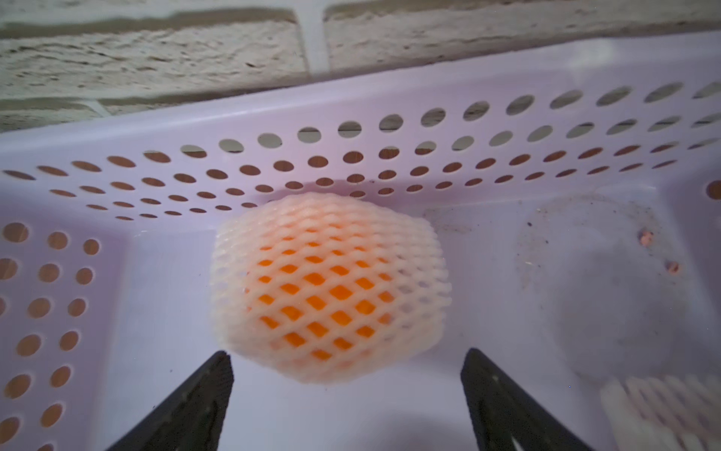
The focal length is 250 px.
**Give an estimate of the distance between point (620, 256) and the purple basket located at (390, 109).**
~13.7 cm

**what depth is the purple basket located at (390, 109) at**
~9.7 cm

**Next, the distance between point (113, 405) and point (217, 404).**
~9.3 cm

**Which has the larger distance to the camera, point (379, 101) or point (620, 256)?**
Point (620, 256)

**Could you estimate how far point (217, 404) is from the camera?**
~8.8 cm

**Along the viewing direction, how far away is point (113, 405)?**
~13.1 cm

